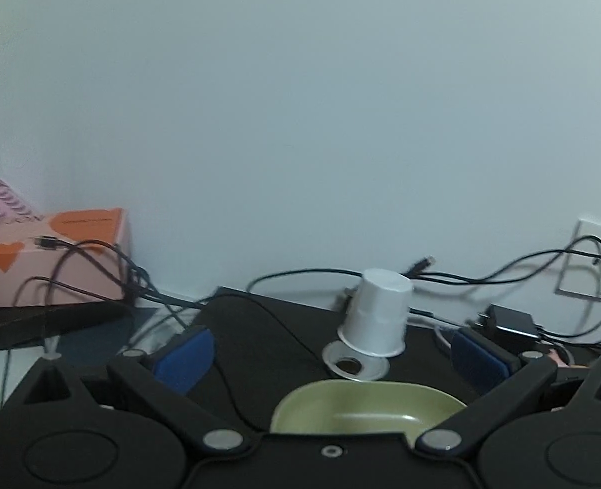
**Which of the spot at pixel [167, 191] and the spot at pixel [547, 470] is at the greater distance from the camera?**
spot at pixel [167, 191]

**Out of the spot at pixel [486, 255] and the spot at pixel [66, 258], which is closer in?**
spot at pixel [66, 258]

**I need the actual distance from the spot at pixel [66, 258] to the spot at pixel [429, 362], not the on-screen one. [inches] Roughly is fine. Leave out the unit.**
15

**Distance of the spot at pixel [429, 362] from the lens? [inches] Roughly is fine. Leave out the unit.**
14

